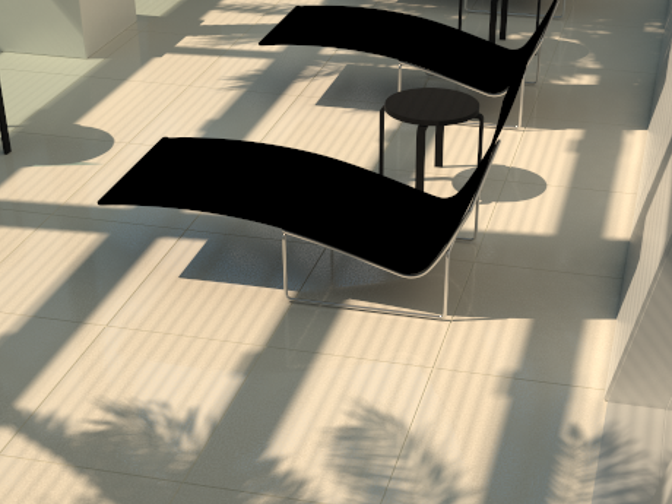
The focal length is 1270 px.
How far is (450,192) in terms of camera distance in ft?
25.5

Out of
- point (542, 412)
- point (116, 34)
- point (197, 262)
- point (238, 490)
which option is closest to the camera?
point (238, 490)

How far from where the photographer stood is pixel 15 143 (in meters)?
8.48

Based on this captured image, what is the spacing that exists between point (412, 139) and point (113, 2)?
3146 mm

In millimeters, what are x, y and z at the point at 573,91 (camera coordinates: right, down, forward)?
(1709, -1136, 9356)

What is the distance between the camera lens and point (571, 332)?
20.5 feet

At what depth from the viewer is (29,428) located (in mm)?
5521

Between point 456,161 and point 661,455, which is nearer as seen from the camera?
point 661,455

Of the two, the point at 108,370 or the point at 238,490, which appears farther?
the point at 108,370

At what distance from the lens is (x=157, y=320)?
637 centimetres

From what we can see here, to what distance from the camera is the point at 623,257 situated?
6967 mm

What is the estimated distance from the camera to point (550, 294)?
659 centimetres

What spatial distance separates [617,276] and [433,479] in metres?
2.11

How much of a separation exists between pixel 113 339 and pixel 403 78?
13.5 feet

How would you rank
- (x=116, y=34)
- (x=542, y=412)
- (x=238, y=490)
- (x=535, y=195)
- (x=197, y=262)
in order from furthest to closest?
(x=116, y=34) → (x=535, y=195) → (x=197, y=262) → (x=542, y=412) → (x=238, y=490)

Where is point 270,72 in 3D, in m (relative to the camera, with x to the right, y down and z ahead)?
(-0.47, -1.30, 9.74)

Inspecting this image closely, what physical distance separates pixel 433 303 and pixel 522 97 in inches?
98.7

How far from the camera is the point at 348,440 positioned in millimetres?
5417

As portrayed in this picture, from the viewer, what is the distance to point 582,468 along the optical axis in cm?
522

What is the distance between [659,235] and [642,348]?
526 millimetres

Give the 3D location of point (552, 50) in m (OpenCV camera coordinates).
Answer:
(1.69, -1.55, 10.19)

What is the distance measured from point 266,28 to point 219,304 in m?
4.66

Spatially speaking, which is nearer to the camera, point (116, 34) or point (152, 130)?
point (152, 130)
